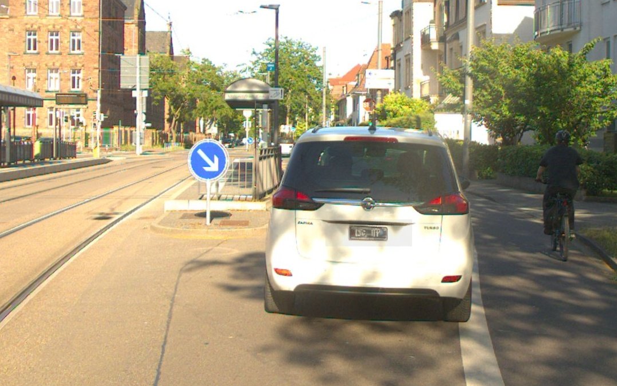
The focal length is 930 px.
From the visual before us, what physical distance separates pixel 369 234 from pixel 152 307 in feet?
7.17

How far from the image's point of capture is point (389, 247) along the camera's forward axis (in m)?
7.50

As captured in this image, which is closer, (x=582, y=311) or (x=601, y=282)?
(x=582, y=311)

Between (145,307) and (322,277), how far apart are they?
189 centimetres

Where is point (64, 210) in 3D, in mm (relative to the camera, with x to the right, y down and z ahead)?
(-5210, 348, 19926)

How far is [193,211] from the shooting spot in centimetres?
1723

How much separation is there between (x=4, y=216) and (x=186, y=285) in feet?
31.3

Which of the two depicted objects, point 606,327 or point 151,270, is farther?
point 151,270

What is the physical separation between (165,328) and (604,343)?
3.51 meters

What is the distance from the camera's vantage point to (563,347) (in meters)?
7.04

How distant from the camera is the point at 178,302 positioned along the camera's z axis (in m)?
8.65

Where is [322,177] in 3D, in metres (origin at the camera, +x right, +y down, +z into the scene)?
(0.11, -0.12, 7.62)

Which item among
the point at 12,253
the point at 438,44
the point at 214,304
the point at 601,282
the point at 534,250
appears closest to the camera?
the point at 214,304

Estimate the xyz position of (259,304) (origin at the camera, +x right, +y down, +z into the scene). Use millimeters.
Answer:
(-449, 981, 8655)

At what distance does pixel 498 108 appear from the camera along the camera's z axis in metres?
34.3

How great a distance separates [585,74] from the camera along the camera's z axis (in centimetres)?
2834

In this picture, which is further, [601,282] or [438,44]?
[438,44]

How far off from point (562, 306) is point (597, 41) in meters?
27.0

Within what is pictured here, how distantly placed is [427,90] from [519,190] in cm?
4061

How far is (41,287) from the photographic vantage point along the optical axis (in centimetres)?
960

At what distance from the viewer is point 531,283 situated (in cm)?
1042

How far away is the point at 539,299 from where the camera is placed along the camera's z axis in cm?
939

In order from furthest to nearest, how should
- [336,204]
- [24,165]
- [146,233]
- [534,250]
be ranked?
[24,165], [146,233], [534,250], [336,204]
